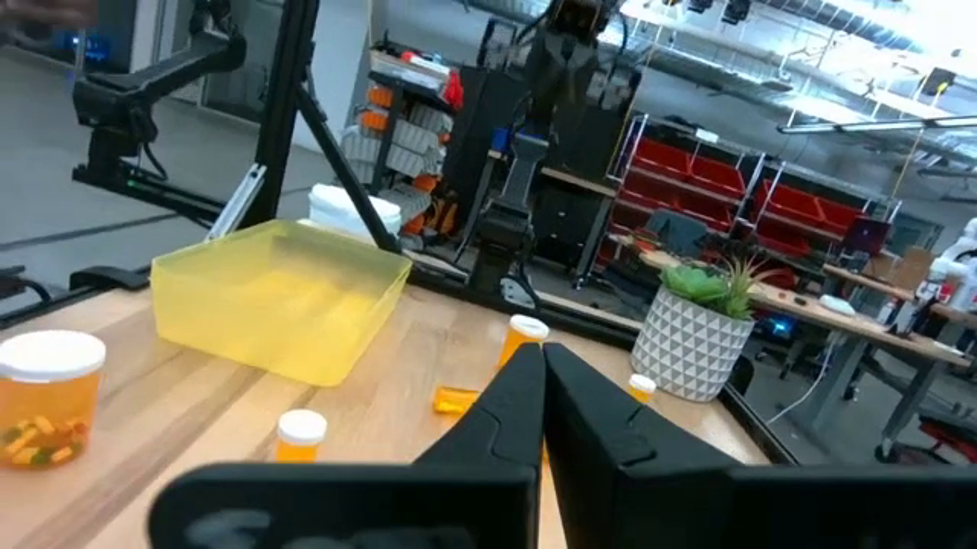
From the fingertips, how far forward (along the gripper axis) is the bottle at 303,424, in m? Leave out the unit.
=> 0.138
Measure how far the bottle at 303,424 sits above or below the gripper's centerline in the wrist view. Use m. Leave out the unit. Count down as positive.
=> +0.123
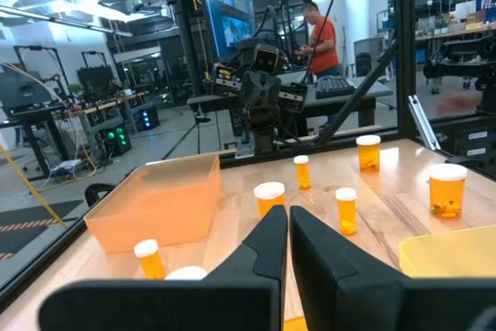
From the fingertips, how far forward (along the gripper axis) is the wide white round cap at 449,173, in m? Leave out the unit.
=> 0.266
